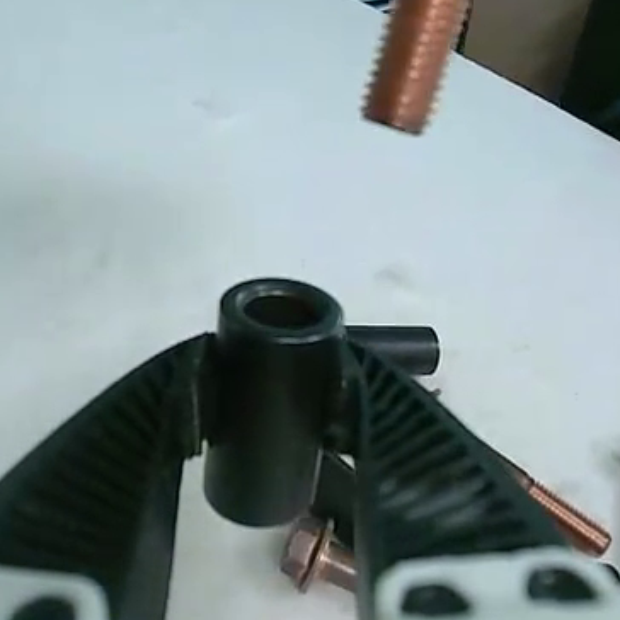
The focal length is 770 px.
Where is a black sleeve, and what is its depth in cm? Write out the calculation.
Pixel: (276, 404)
Edge pixels: (257, 527), (294, 281)
Apparent size = √((294 − 257)² + (527 − 281)²) = 249 px
True size ≈ 3.9 cm
Distance from the camera = focal length × true size ÷ apparent size = 770 × 3.9 ÷ 249 = 12.1 cm
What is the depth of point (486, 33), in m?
1.28
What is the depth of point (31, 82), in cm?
39.7
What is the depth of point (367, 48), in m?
0.50
